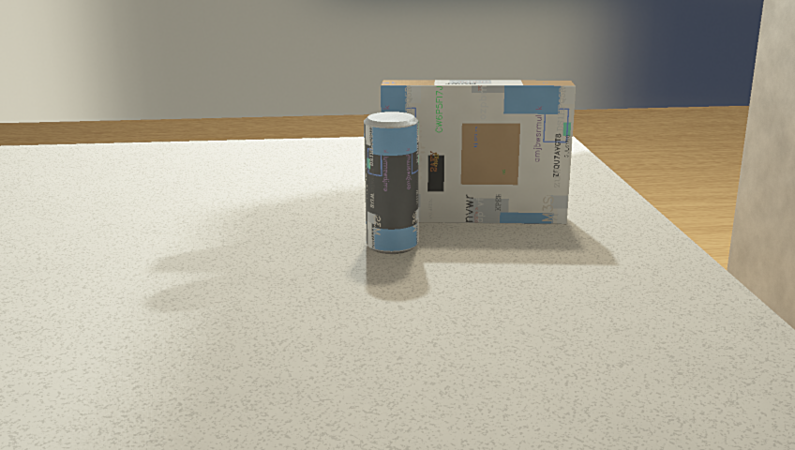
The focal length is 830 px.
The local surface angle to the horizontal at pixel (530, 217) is 90 degrees.
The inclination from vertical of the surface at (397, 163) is 0 degrees.
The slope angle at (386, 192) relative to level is 90 degrees.
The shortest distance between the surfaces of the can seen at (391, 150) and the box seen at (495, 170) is 4.5 cm.
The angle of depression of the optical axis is 20 degrees.
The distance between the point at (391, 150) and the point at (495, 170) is 15.1 cm.
